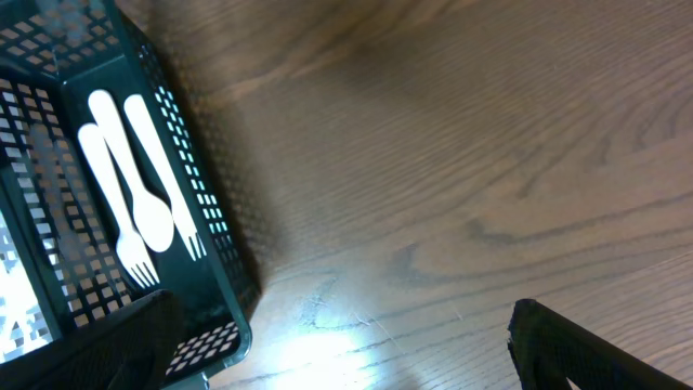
What's the hand-relative offset to the black basket at (76, 50)?
1) 23.1cm right, 5.9cm down, 25.0cm forward 2) 23.1cm left, 5.9cm down, 25.0cm forward 3) 23.1cm left, 5.9cm up, 25.0cm forward 4) 23.1cm right, 5.9cm up, 25.0cm forward
=> 3)
